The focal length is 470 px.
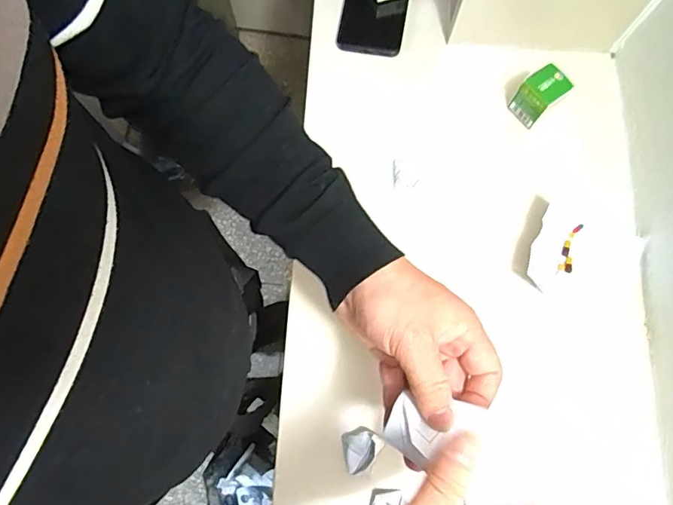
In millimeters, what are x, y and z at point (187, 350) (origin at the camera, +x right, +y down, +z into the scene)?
(-88, 57, 271)

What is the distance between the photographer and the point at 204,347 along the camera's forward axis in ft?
0.938

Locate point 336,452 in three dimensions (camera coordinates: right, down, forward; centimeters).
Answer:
(0.0, 19.7, 45.8)

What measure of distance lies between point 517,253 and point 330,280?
0.268 meters

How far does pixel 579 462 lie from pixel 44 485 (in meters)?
0.481

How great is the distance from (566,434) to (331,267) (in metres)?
0.346

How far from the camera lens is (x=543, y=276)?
1.687ft

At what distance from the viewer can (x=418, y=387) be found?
0.921ft

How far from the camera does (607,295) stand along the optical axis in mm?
494

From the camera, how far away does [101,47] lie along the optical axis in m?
0.273

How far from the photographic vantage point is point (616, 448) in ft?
1.556

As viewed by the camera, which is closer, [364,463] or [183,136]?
[183,136]

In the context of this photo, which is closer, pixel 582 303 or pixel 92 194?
pixel 92 194

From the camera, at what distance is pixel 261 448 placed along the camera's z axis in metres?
0.795

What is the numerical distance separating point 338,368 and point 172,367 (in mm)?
247

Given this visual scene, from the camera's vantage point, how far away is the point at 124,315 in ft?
0.765

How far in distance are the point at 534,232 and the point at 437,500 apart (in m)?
0.332

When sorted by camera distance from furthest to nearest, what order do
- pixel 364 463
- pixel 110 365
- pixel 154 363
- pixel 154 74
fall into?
pixel 364 463, pixel 154 74, pixel 154 363, pixel 110 365

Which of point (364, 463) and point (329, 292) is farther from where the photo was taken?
point (364, 463)

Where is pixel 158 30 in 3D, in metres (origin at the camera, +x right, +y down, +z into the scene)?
(-0.109, -0.136, 0.284)

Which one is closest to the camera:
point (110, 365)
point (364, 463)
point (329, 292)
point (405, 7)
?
point (110, 365)

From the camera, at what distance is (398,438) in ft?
1.000

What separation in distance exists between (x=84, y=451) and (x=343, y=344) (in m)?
0.295
